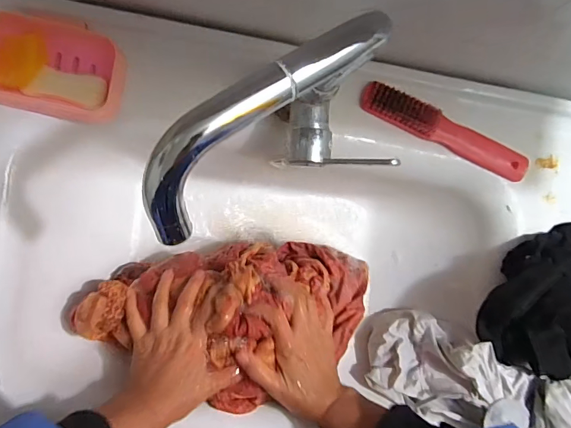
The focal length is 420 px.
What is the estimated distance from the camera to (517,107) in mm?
513

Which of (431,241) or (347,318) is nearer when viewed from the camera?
(347,318)

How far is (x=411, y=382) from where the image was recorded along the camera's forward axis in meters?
0.52

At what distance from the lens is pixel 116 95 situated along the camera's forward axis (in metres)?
0.40

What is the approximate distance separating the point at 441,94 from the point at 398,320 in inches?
11.12

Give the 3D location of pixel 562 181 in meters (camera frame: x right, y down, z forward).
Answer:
(0.355, -0.042, 0.589)

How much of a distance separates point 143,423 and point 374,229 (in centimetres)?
38.5

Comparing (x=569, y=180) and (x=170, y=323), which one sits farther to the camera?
(x=569, y=180)

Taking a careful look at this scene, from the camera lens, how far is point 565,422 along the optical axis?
0.47 meters

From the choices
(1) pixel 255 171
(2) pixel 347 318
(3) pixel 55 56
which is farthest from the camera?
(1) pixel 255 171

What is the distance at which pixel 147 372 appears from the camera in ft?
1.32

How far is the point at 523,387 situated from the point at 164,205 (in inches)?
18.64

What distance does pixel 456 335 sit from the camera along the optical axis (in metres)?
0.54

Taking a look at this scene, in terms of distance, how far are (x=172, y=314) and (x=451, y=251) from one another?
0.36m

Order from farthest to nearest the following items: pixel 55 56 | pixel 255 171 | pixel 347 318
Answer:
pixel 255 171, pixel 347 318, pixel 55 56

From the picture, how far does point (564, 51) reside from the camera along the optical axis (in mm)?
536

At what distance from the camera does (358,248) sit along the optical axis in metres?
0.61

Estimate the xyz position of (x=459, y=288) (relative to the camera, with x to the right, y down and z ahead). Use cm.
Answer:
(22.1, 9.6, 56.9)

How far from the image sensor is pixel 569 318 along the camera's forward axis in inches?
19.16

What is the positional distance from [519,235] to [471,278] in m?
0.07

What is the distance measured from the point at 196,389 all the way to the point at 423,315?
0.990ft

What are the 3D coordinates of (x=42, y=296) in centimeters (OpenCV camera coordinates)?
(-26.9, 9.1, 43.1)

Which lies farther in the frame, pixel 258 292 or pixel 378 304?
pixel 378 304
